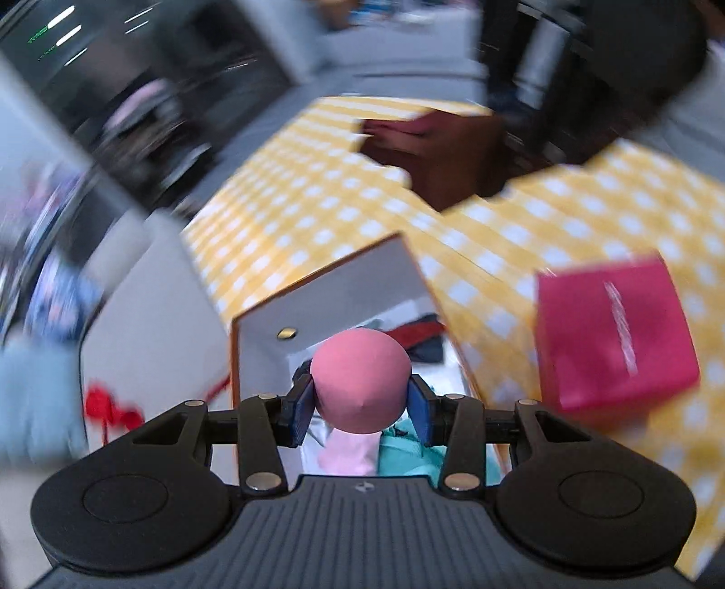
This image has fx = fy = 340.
Hey, which is nearer the camera, the magenta box seen at (614, 333) or the pink egg-shaped sponge seen at (360, 379)?
pink egg-shaped sponge

How far from the camera would you say the spot at pixel (216, 57) is? (Unit: inches)
77.2

Measure how much further back the spot at pixel (179, 176) is relative to the spot at pixel (550, 427). (Unit: inches)
77.0

closest to cam between the spot at pixel (519, 336) and the spot at pixel (337, 55)?
spot at pixel (519, 336)

Camera-to-spot at pixel (609, 372) range? (Unit: inches)
5.9

Estimate the camera's range to the spot at pixel (577, 358). (Unit: inches)
6.4

How far from the pink egg-shaped sponge seen at (360, 379) is the magenta box seen at (614, 333)? (Unit: inches)
6.0

